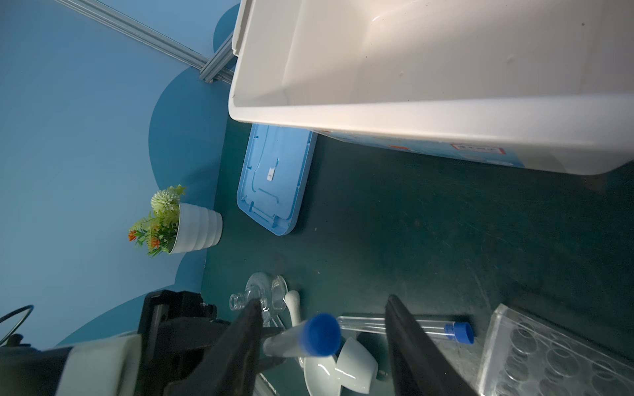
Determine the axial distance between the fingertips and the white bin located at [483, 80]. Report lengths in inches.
It's 7.0 in.

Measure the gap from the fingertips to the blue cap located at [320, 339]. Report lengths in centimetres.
1.3 cm.

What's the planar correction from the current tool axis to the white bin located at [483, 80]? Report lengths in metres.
It's 0.167 m to the right and 0.072 m up.

